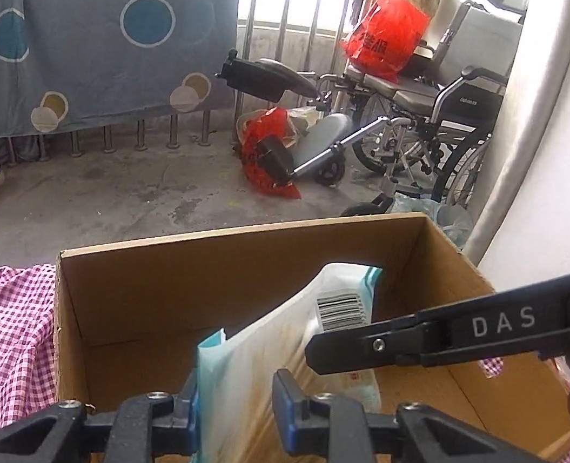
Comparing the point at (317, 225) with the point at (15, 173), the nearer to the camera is the point at (317, 225).
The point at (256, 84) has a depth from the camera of 129 centimetres.
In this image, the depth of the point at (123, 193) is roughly 146 centimetres.
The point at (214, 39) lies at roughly 153 centimetres from the camera.
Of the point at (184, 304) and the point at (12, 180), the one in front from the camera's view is the point at (184, 304).
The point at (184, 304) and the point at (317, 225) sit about 14 centimetres from each other.
